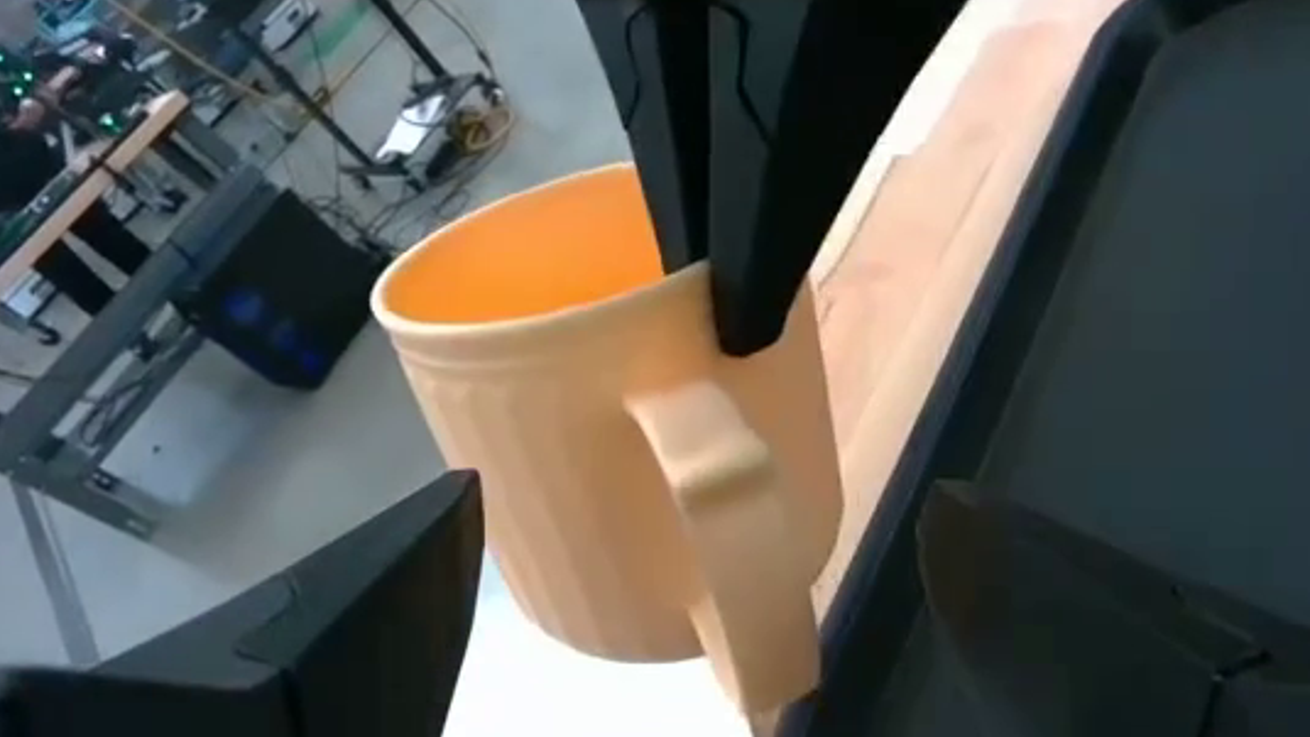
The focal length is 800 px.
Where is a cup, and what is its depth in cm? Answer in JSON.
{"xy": [647, 444], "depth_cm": 13.3}
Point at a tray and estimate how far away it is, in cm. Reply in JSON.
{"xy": [1169, 400], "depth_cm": 29.0}
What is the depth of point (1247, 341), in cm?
28.8
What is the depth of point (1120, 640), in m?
0.067
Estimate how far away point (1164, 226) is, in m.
0.332
